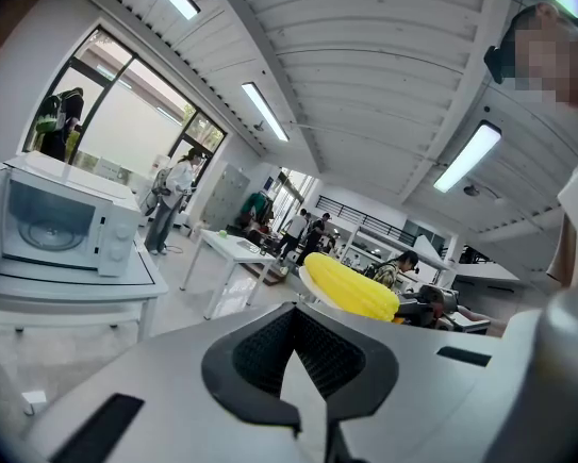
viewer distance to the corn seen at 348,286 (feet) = 0.7
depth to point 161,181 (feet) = 5.7
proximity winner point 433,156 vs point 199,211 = point 433,156
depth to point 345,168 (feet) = 10.7
